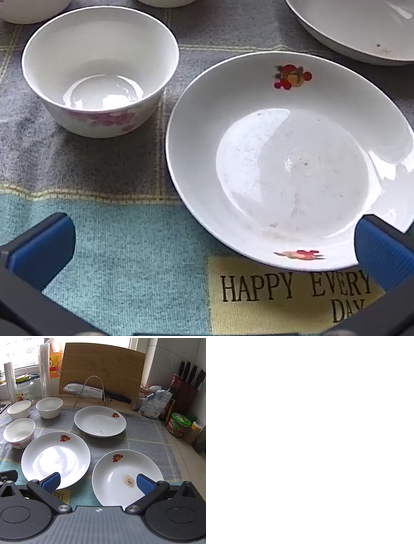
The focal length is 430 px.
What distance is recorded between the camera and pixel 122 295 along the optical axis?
247 mm

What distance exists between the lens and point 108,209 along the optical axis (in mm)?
278

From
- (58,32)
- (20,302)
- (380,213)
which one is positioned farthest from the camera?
(58,32)

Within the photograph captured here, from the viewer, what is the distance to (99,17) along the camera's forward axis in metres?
0.314

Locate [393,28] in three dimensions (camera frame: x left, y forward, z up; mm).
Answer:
(-200, 411, 146)

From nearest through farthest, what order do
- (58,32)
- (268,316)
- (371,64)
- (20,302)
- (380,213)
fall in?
(20,302)
(268,316)
(380,213)
(58,32)
(371,64)

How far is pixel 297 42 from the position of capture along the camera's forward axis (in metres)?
0.390

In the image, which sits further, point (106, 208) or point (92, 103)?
point (92, 103)

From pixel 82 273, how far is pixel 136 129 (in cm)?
11.7

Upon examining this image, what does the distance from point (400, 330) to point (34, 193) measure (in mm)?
264

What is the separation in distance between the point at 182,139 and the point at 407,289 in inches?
8.65

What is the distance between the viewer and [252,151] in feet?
1.006

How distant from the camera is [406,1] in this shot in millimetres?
423

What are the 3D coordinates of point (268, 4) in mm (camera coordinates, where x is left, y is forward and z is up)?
(-64, 418, 168)

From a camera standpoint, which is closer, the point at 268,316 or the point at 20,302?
the point at 20,302

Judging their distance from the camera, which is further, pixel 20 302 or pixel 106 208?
pixel 106 208

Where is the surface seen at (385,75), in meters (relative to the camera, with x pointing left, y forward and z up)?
(-0.168, 0.372, 0.084)

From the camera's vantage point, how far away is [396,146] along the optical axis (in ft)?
0.977

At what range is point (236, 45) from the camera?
0.381 m

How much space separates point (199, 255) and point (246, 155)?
82mm

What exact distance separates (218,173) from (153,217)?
54 millimetres

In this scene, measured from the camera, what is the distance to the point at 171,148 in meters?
0.272

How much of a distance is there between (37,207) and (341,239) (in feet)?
0.659
